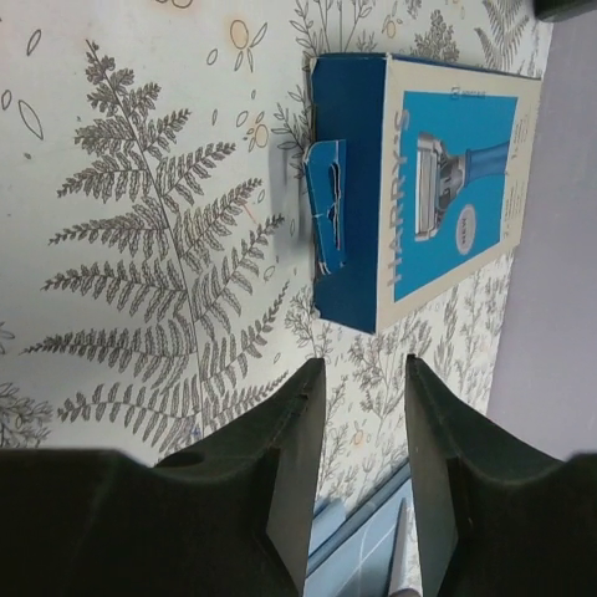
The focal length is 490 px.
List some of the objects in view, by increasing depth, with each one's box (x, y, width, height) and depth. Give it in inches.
- blue and white box: [305, 53, 236, 280], 8.5 in
- blue plastic object: [307, 463, 103, 115], 12.3 in
- blue plastic object: [305, 475, 108, 122], 13.1 in

